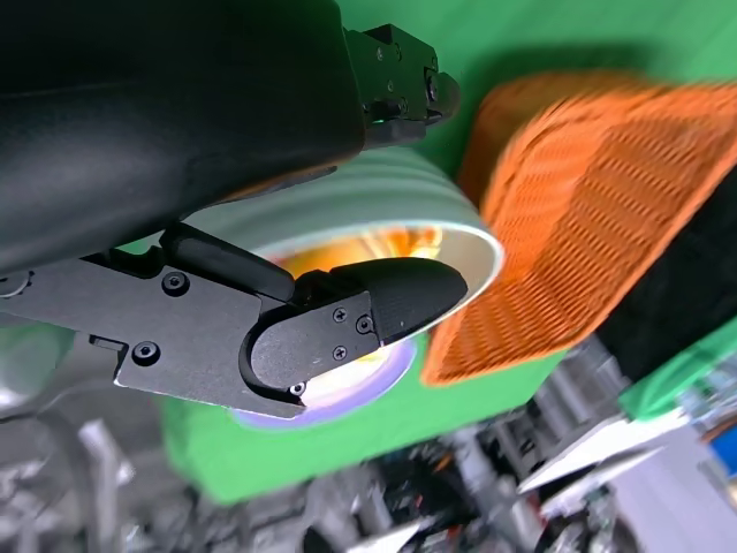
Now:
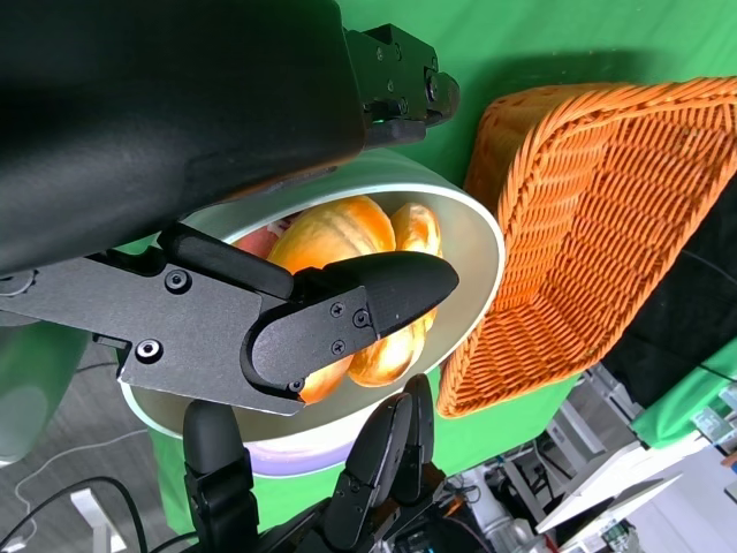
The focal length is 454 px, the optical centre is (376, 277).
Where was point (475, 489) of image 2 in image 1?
[464, 448]
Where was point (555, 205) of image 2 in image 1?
[547, 193]
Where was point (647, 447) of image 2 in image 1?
[630, 420]
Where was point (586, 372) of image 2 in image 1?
[578, 346]
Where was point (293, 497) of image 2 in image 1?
[286, 446]
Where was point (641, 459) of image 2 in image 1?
[625, 430]
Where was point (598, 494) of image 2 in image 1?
[579, 460]
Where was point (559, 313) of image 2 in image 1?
[547, 293]
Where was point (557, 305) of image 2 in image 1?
[547, 285]
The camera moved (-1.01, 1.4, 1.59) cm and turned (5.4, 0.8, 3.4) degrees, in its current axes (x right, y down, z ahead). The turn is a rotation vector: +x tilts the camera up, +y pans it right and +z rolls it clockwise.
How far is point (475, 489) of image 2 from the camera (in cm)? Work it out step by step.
Same point in image 1: (464, 448)
Lens distortion: small
Corrected for the turn = (464, 448) rotated by (-5.4, -0.8, -3.4) degrees = (473, 493)
Parallax in y = 493 - 489 = 4 px, too small to triangulate
Depth ~ 280.8 cm
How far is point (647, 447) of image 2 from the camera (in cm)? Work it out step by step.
Same point in image 1: (630, 420)
Lens distortion: small
Corrected for the turn = (630, 420) rotated by (-5.4, -0.8, -3.4) degrees = (640, 451)
Parallax in x = 640 - 647 = -7 px, too small to triangulate
Depth ~ 98.8 cm
